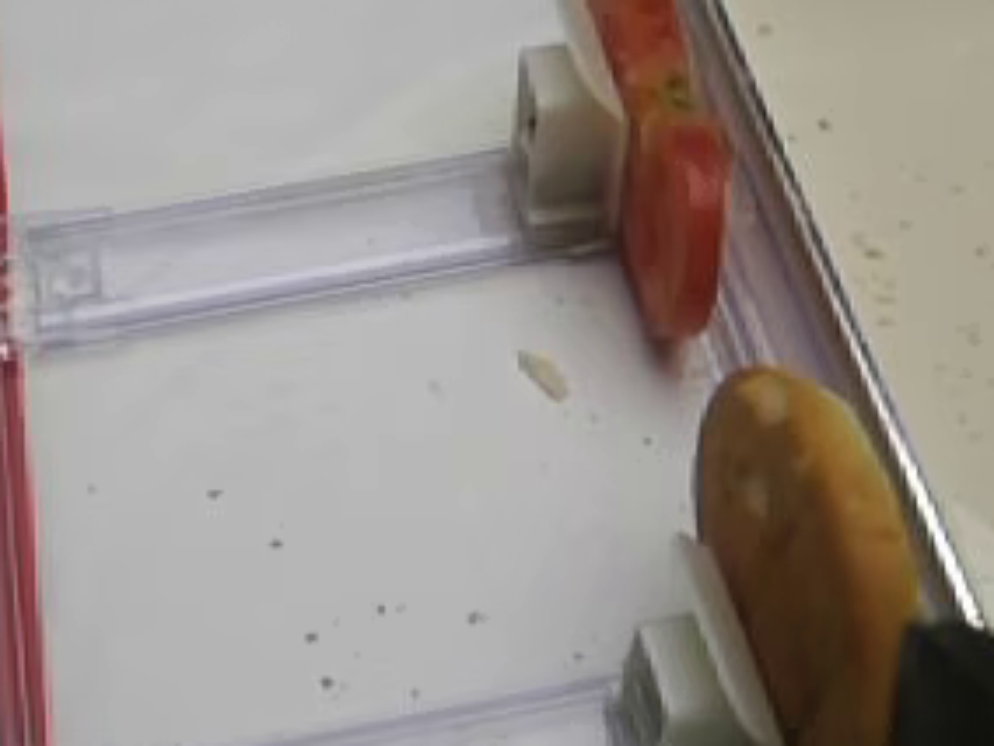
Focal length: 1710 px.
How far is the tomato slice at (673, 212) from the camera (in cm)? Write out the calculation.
Real span ≈ 4.6 cm
Edge pixels: (663, 338), (681, 122)
Span in the image = √((681 - 663)² + (338 - 122)²) = 217 px
Distance = focal length × real span / span in the image = 1710 × 4.6 / 217 = 36.2 cm
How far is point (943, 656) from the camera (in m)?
0.11
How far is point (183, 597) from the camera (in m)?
0.36
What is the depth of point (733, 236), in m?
0.39
